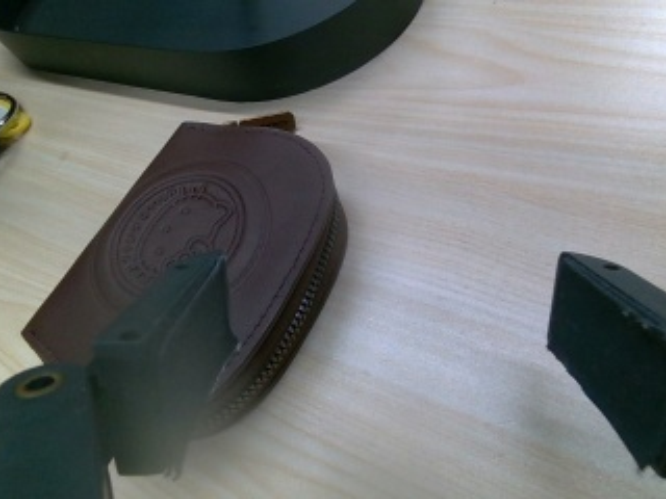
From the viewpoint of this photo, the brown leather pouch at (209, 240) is 150 mm away.
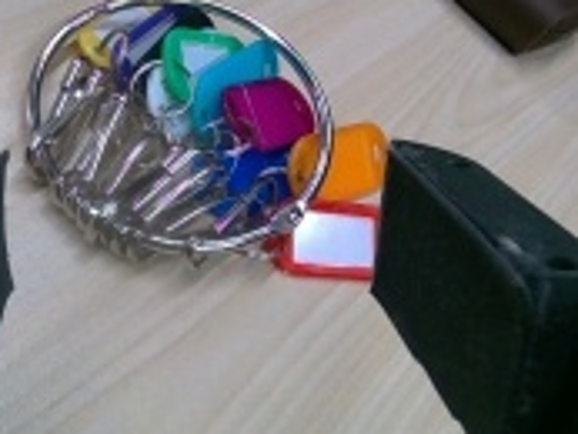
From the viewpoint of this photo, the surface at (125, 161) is 184 mm away.
